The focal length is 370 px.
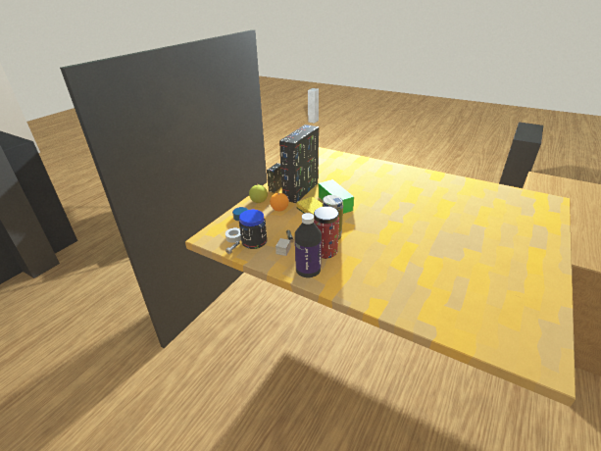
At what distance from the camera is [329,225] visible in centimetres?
97.3

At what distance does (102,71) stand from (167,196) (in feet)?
1.616

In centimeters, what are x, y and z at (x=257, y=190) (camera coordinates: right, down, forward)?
(-14.9, -12.1, 126.6)

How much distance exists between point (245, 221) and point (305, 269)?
0.223m

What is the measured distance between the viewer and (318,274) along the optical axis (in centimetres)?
98.6

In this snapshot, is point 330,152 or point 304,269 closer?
point 304,269

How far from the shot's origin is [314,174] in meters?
1.363

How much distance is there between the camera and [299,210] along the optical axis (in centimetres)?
125.6

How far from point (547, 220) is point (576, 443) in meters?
0.811

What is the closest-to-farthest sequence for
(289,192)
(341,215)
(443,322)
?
(443,322)
(341,215)
(289,192)

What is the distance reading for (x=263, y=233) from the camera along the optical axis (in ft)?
3.497

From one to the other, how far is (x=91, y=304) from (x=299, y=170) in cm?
138.5

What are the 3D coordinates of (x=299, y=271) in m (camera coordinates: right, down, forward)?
(-0.002, 0.122, 0.976)

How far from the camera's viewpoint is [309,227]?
0.908 m

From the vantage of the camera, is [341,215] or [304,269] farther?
[341,215]

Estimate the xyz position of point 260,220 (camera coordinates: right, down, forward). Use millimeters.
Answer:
(-114, -15, 1038)

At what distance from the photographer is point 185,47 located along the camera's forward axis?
1.303 meters

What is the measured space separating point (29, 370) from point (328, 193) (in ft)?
4.912

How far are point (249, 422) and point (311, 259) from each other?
81.1cm

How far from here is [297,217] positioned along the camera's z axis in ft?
4.014

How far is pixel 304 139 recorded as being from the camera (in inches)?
48.10

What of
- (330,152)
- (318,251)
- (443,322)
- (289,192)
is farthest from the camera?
(330,152)

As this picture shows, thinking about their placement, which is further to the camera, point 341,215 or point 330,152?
point 330,152
